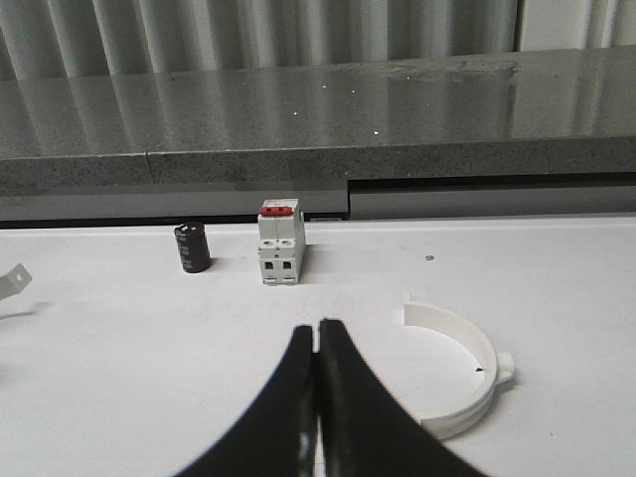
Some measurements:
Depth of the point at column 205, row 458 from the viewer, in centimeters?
6.5 cm
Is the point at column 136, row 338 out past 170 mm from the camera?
yes
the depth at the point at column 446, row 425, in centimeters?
30.6 cm
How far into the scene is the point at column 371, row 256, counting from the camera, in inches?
20.3 in
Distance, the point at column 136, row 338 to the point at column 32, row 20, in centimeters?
97.4 cm
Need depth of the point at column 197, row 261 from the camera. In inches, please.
19.9 in
